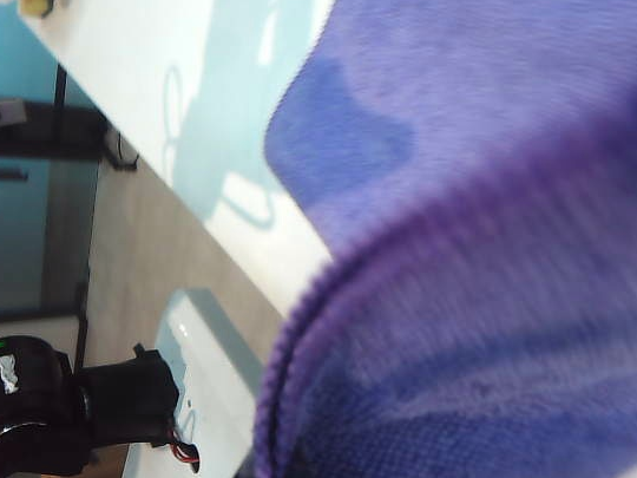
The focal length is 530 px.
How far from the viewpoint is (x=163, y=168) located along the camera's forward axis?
0.416m

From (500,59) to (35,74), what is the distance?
2.926m

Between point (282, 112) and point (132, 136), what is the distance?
0.240m

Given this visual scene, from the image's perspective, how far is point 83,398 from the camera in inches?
14.93

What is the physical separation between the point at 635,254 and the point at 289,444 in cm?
11.2

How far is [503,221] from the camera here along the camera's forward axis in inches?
6.84

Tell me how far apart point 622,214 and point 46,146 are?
3.144m

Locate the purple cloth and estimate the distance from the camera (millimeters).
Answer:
(513, 247), 171 millimeters

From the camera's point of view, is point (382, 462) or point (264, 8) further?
point (264, 8)

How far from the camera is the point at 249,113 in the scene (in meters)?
0.308

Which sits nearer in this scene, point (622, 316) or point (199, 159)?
point (622, 316)

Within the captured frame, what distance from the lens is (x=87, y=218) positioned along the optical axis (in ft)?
10.818

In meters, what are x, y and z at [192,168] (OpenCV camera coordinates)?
(-0.087, -0.049, 0.374)

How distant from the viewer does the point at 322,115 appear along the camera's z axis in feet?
0.820

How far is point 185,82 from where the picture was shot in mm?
378

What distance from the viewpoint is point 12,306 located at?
10.928 feet

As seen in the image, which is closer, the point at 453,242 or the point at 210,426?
the point at 453,242

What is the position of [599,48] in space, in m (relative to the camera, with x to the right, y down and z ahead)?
(0.079, -0.053, 0.149)
